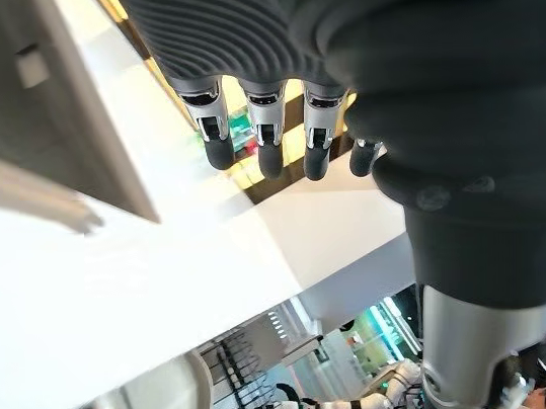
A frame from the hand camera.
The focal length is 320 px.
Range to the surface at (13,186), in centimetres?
About 14 cm from the camera.
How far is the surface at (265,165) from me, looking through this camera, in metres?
About 0.19 m from the camera.
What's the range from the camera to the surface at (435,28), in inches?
The camera is 2 in from the surface at (435,28).
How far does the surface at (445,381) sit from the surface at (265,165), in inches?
It's about 5 in.
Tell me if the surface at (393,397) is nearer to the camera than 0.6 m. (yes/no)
No
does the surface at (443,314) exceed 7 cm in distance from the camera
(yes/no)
Yes
